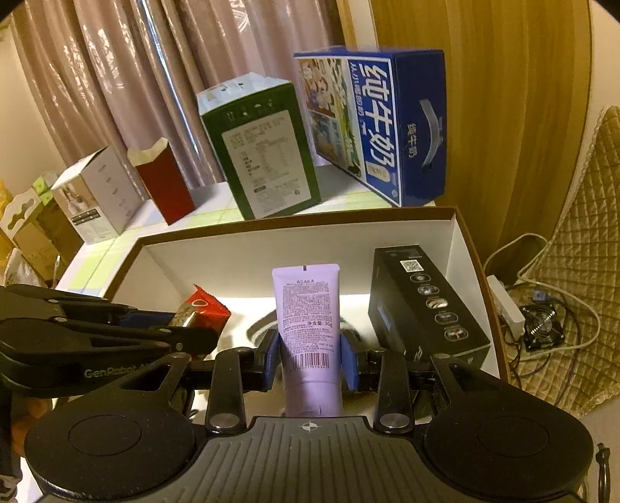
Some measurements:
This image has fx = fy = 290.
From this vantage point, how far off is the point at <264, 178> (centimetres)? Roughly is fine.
40 centimetres.

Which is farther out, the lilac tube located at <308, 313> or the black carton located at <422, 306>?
The black carton.

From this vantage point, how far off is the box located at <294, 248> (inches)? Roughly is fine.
11 inches.

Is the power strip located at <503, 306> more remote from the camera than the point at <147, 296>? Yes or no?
Yes.

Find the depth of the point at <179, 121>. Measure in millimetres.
1198 millimetres.

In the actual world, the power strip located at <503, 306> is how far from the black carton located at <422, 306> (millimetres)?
474 millimetres.

